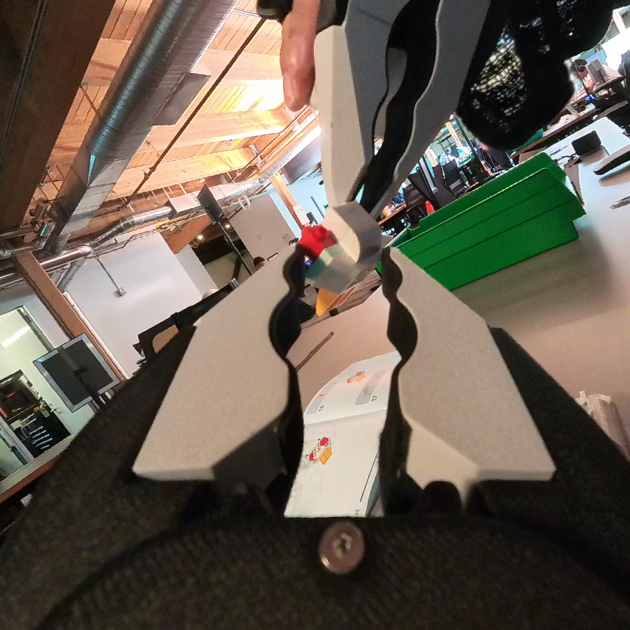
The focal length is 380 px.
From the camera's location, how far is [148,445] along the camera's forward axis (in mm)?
71

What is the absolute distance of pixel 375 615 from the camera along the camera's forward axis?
0.05 metres

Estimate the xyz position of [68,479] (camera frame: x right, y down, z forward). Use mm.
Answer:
(-39, 26, 67)

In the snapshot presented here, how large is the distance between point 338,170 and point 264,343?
0.08 metres

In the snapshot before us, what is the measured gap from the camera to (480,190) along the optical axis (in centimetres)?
65.1

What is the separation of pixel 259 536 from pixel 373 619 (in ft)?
0.06

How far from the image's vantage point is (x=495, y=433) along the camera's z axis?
6.8 centimetres

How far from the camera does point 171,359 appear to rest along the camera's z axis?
8.8 centimetres

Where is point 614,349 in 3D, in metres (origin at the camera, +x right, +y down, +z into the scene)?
(0.208, 0.023, 0.247)

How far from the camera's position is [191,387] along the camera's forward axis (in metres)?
0.08

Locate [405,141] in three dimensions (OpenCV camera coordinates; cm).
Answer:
(3.6, -6.9, 14.2)

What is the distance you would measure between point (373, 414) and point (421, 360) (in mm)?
281

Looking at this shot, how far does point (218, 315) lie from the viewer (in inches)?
3.94

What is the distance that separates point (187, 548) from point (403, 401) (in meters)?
0.04

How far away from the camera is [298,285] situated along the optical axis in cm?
12.0

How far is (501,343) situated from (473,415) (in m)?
0.02

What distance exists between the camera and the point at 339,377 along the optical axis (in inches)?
19.56
